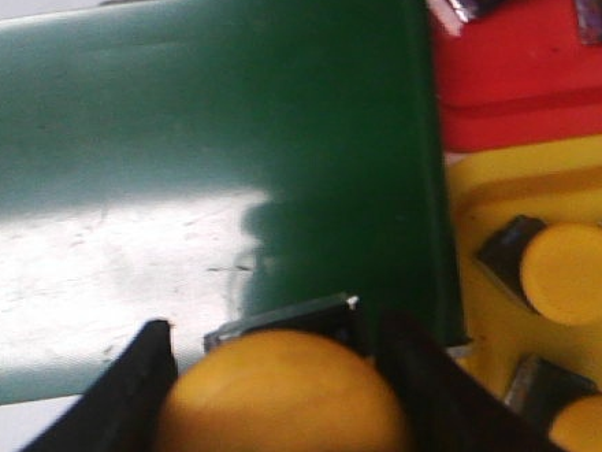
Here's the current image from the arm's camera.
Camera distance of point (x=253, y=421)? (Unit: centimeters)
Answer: 9.0 centimeters
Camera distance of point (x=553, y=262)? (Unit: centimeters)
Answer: 25.4 centimeters
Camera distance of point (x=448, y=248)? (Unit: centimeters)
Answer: 26.3 centimeters
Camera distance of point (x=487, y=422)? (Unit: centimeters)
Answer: 8.1 centimeters
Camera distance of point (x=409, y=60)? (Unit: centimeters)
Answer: 26.1 centimeters
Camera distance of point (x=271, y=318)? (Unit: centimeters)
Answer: 13.3 centimeters
